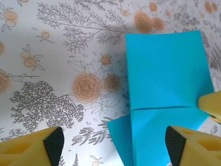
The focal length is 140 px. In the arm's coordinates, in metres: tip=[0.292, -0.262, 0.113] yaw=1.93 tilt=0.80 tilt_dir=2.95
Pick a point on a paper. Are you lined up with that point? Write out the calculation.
Paper: pixel (165, 76)
Where the gripper would land if it went straight down: (79, 122)
Error right in the image ≈ 0.082 m
Error up in the image ≈ 0.055 m
Image right, in the arm's axes = (cos(yaw), sin(yaw)) = (cos(1.93), sin(1.93)) = (-0.352, 0.936)
Image up, in the arm's axes = (-sin(yaw), cos(yaw)) = (-0.936, -0.352)
Move = error right × image right + error up × image up = 0.082 × (-0.352, 0.936) + 0.055 × (-0.936, -0.352) = (-0.080, 0.057) m
Goal = tip + move = (0.292, -0.262) + (-0.080, 0.057) = (0.212, -0.205) m
Distance to move = √((-0.080)² + 0.057²) = 0.098 m
Lined up (within 0.02 m)? 0.098 ≥ 0.02, so no
